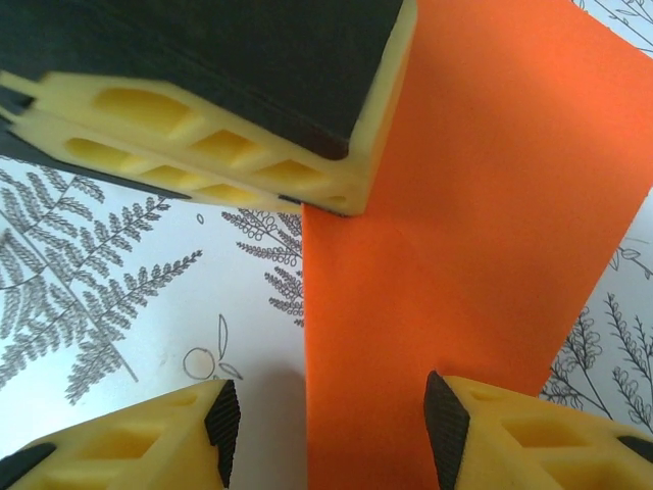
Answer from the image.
how far away is the spot at (64, 271) from the camera in this shot
The spot at (64, 271) sits about 10.9 cm away.
the depth at the spot at (374, 276)?
Depth: 11.0 cm.
Roughly how far is the spot at (408, 334) from the spot at (64, 271) in the actual scene?
I'd say 9.6 cm.
How far off is the spot at (303, 366) from whoever took this picture?
About 10.8 cm from the camera.
Tell me the distance from the viewpoint to the spot at (408, 334).
10.8 cm, roughly.
nearer the camera? the spot at (448, 83) or the spot at (236, 385)
It looks like the spot at (236, 385) is nearer.
